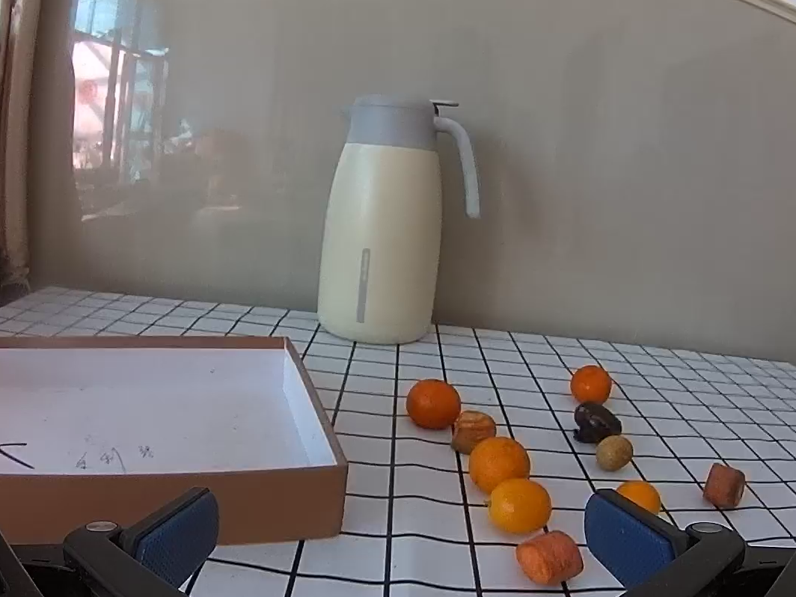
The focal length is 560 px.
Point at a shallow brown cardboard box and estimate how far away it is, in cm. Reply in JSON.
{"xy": [270, 504], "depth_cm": 27.5}
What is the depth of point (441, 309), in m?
0.75
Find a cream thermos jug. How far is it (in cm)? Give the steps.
Location: (382, 224)
Edge pixels: (380, 344), (421, 99)
Apparent size = sqrt((421 - 380)^2 + (344 - 99)^2) = 248 px
True size: about 27.0 cm
Distance = focal length * true size / apparent size = 560 * 27.0 / 248 = 61.0 cm
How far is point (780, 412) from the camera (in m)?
0.54
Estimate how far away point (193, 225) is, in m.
0.72
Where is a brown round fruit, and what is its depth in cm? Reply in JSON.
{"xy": [614, 453], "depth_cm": 38.8}
